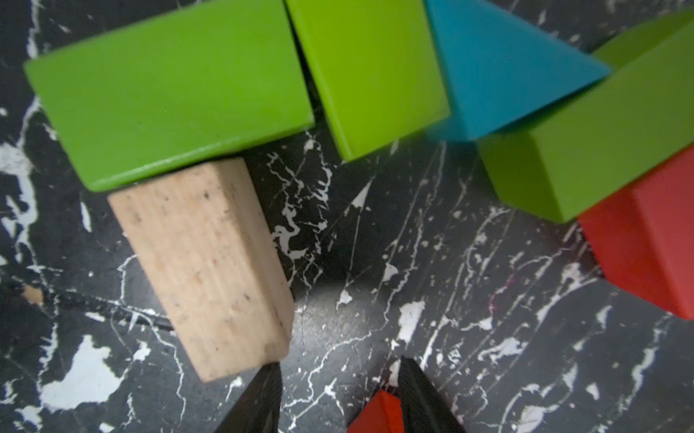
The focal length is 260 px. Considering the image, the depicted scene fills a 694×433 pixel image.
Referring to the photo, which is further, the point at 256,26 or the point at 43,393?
the point at 43,393

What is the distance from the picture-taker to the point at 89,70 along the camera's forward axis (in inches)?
2.42

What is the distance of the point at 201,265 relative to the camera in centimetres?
7.5

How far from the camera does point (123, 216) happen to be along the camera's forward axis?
69 mm

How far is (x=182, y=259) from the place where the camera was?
7.4 cm

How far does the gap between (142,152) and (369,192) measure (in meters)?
0.071

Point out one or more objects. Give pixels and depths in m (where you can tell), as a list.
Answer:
- beige brick [204,265]: 0.075 m
- red brick [670,236]
- teal triangle [503,65]: 0.068 m

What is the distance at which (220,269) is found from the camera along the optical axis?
0.250 ft

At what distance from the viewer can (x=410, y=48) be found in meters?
0.065

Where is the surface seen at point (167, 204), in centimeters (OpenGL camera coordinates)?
(-4.8, 0.3, -7.0)

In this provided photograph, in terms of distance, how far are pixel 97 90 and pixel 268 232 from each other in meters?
0.059

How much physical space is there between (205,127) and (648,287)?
0.163 m

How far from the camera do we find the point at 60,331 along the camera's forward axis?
106mm

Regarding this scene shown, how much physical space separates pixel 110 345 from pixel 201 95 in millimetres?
111

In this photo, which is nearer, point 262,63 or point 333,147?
point 262,63

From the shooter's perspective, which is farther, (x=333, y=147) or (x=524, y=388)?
(x=524, y=388)

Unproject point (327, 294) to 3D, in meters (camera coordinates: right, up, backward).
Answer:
(-0.008, -0.031, -0.112)

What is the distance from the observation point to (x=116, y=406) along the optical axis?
0.382ft
